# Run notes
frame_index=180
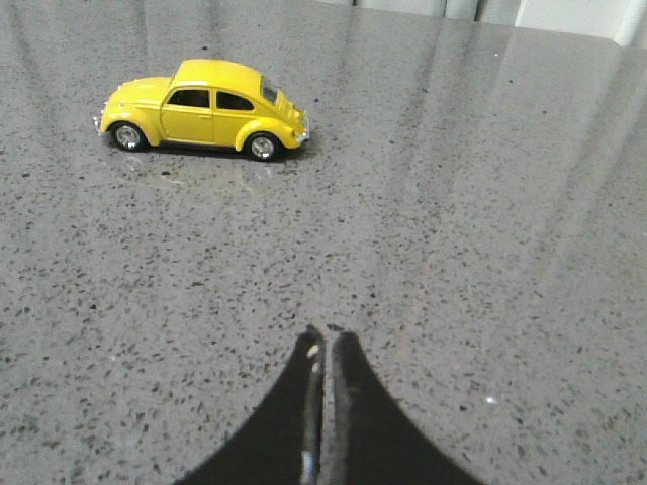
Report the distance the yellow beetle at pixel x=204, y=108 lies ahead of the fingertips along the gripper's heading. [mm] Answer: 163 mm
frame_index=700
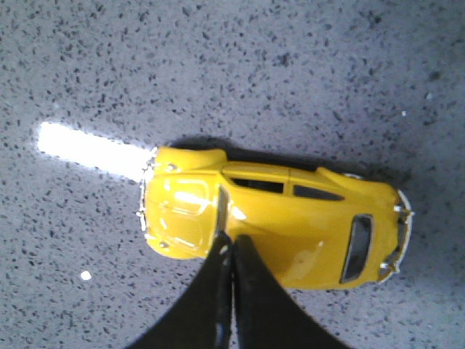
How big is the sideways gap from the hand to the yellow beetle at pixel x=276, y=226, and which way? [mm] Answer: 14 mm right
